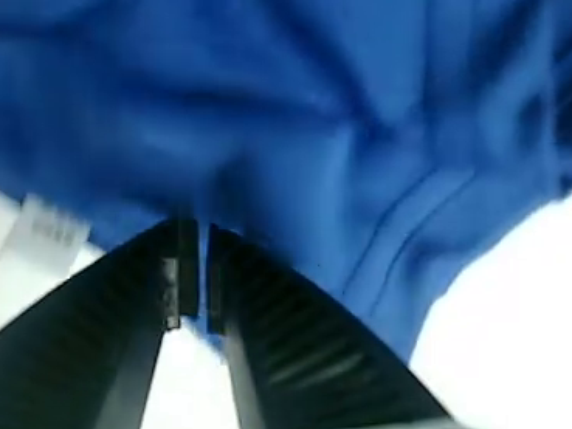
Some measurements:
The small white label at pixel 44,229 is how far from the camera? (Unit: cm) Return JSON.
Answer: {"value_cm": 15.5}
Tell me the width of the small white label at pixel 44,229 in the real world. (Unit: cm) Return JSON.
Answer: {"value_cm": 1.6}
